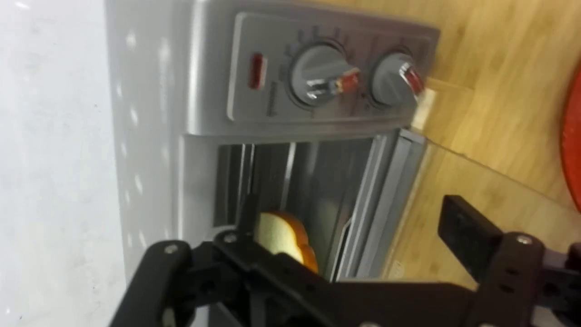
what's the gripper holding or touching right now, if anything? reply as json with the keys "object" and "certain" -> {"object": "possibly a slice of bread", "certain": false}
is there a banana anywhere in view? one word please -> no
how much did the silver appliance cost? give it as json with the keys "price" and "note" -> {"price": null, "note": "can't tell the price from a photo"}
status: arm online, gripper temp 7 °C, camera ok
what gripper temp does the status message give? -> 7 °c
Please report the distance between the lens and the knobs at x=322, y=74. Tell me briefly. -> The distance from the camera to the knobs at x=322, y=74 is 18.7 cm.
